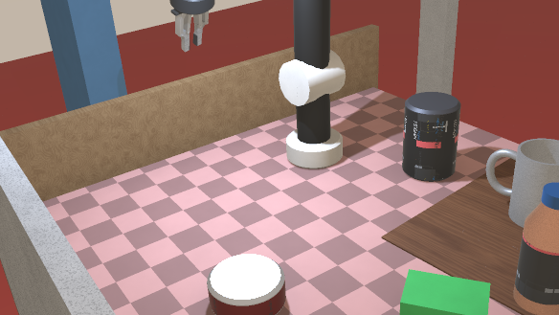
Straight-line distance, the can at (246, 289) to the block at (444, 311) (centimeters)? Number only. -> 19.8
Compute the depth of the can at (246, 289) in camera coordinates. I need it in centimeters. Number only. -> 64.0
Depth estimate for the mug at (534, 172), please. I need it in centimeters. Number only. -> 72.9
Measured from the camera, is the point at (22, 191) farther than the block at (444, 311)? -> no
